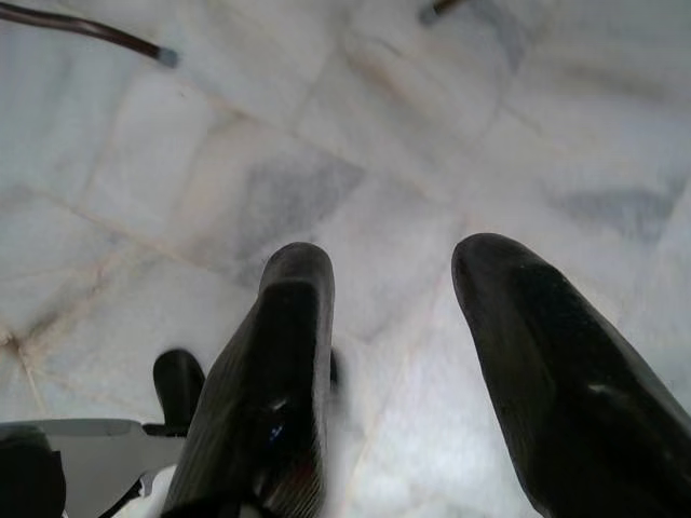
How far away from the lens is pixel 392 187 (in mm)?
682

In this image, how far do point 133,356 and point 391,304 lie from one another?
0.40 meters

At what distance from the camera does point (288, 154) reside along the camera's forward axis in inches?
27.12

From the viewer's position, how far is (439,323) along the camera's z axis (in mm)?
657

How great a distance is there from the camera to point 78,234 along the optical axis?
0.68 m

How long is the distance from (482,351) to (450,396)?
1.991 feet

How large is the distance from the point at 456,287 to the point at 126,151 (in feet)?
2.35

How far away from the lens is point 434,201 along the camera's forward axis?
0.68 metres

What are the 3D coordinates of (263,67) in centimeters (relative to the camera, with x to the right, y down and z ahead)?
(-12.6, -30.1, 70.6)

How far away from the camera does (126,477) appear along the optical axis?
385 millimetres

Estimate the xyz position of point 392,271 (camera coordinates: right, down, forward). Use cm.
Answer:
(7.9, 3.2, 66.7)

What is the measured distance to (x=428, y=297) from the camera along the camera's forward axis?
0.66 metres

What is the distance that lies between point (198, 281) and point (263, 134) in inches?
10.03

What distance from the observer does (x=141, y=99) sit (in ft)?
2.31

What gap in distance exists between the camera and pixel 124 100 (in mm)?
704

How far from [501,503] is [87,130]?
86.5 cm

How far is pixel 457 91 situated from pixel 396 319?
1.258ft

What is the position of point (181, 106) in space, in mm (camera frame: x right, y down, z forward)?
(-258, -235, 700)
